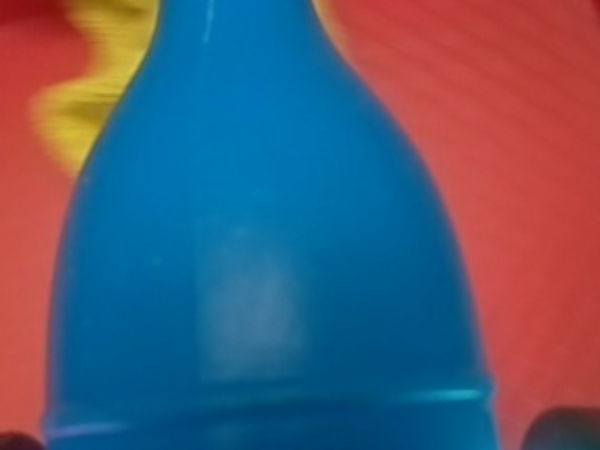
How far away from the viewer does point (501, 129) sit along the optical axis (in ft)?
0.665

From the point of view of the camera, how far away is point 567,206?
0.201 metres

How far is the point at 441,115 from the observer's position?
0.202 meters

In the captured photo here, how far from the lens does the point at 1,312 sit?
186mm

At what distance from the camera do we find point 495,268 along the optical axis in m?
0.197

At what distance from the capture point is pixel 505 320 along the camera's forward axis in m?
0.195

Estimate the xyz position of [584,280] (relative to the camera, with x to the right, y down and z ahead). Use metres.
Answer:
(0.082, 0.016, 0.198)

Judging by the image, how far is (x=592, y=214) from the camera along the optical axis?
201mm

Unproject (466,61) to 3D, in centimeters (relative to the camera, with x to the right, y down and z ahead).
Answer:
(4.9, -4.9, 20.5)

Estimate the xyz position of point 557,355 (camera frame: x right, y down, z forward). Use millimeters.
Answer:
(73, 37, 194)

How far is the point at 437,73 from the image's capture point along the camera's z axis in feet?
0.670

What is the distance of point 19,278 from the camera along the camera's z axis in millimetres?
187
